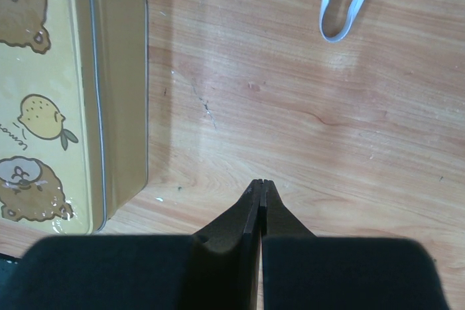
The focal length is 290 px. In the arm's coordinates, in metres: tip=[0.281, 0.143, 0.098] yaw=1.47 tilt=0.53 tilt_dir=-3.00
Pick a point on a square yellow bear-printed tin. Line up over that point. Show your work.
Square yellow bear-printed tin: pixel (73, 34)
Spot straight below the gripper: (282, 138)
Offset right in the image ≈ -0.106 m
Offset up in the image ≈ 0.075 m
Image right, in the arm's axes = (cos(yaw), sin(yaw)) = (cos(1.47), sin(1.47)) = (0.101, 0.995)
Image up, in the arm's axes = (-sin(yaw), cos(yaw)) = (-0.995, 0.101)
Move = offset right × image right + offset up × image up = -0.106 × (0.101, 0.995) + 0.075 × (-0.995, 0.101) = (-0.085, -0.098) m
Goal = tip + move = (0.281, 0.143) + (-0.085, -0.098) = (0.196, 0.045) m
Length of the move = √((-0.085)² + (-0.098)²) = 0.130 m
Lined up before the move (within 0.02 m)? 0.130 ≥ 0.02, so no
